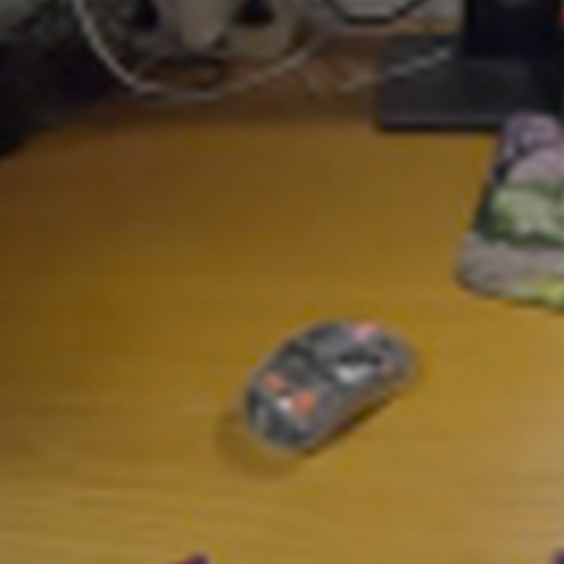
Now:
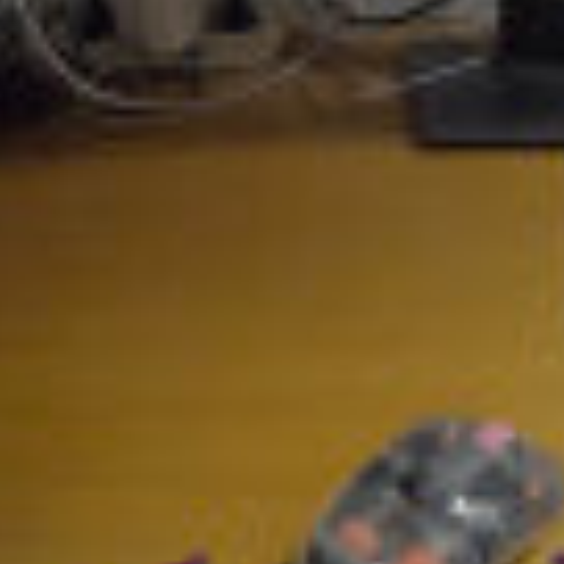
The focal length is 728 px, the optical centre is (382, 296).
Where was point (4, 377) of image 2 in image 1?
[76, 289]
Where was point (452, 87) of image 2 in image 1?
[422, 76]
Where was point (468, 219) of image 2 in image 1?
[401, 189]
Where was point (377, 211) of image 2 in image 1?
[338, 181]
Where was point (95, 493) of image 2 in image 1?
[131, 360]
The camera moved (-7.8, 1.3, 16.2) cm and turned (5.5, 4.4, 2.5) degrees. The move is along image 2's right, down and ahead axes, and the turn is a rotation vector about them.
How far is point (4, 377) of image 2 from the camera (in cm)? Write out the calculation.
Match in image 1: (76, 289)
Lens distortion: too large to triangulate
Estimated depth: about 29.7 cm
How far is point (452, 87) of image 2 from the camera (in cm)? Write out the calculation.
Match in image 1: (422, 76)
Lens distortion: too large to triangulate
Estimated depth: about 51.9 cm
